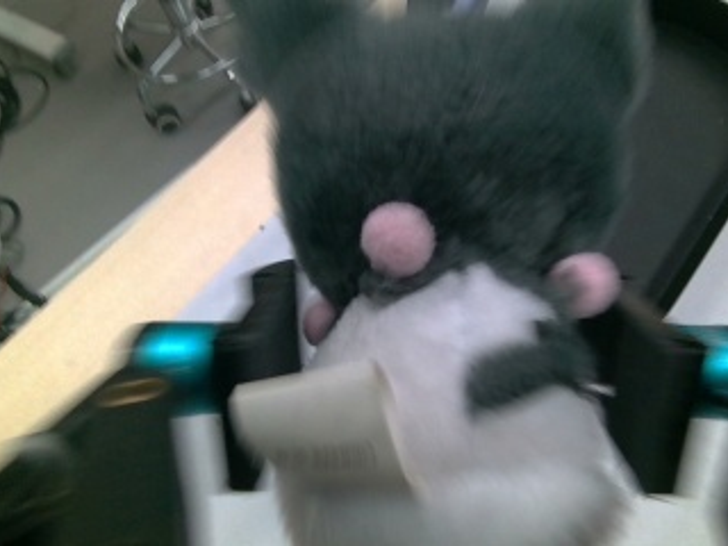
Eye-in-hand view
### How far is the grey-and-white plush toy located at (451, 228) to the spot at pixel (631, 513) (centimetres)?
22.6 cm

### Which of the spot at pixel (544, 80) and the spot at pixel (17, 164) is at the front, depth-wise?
the spot at pixel (544, 80)

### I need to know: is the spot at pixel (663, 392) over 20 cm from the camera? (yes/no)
no

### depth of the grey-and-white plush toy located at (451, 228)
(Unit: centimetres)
8.9 cm

